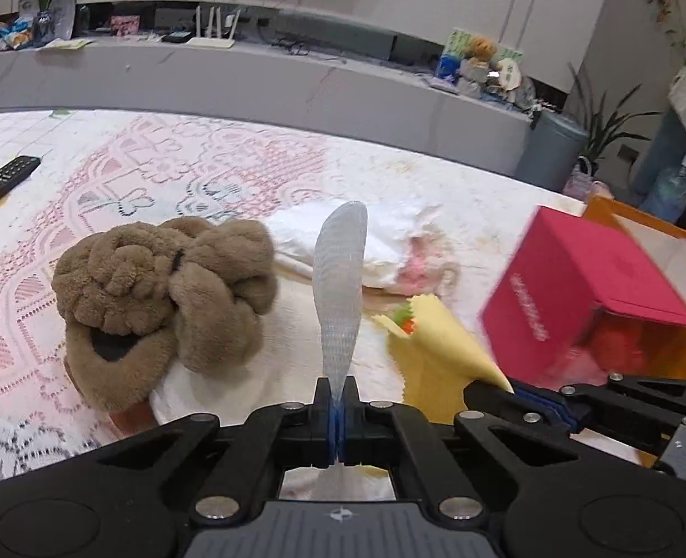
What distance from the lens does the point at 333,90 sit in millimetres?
1545

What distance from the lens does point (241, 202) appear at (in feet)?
1.307

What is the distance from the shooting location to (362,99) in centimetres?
157.5

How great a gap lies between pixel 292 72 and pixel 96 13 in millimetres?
1105

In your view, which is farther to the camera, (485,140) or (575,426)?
(485,140)

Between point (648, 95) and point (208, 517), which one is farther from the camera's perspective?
point (648, 95)

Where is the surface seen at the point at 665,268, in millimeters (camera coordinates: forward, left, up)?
(424, -425, 16)

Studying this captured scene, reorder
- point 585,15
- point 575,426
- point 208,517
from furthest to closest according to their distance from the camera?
point 585,15 > point 575,426 > point 208,517

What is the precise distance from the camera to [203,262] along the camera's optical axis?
0.188 metres

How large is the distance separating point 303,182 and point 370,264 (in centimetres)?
19.2

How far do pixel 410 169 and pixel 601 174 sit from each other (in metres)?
2.097

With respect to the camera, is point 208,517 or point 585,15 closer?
point 208,517

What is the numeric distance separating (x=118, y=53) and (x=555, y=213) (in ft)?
5.850

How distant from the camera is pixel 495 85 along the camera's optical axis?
1642 millimetres

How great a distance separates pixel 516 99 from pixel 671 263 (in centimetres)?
156.7

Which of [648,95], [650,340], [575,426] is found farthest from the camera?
[648,95]

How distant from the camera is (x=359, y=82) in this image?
1529mm

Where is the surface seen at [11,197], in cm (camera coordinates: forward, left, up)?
(32.5, 34.6, 8.8)

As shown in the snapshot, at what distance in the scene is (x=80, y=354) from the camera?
17.7 cm

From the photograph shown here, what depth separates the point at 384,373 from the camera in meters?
0.280

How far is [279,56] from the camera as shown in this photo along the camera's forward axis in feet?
4.753

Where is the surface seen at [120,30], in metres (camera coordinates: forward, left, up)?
(1.478, 1.039, 1.173)

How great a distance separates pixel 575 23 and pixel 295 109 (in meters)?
1.424
